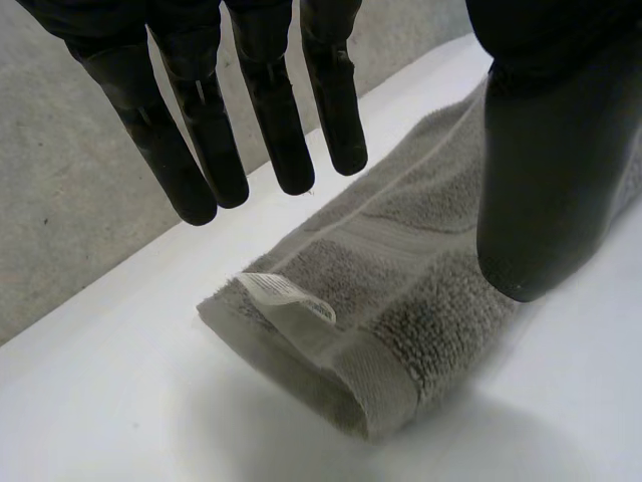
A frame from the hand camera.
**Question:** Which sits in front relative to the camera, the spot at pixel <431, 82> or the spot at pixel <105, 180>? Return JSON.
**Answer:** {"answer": "spot at pixel <105, 180>"}

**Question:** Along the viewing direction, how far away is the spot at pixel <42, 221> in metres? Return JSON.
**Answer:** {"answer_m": 0.506}

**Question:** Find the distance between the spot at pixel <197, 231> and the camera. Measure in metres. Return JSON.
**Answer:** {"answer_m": 0.541}

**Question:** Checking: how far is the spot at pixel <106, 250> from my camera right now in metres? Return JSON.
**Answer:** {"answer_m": 0.555}

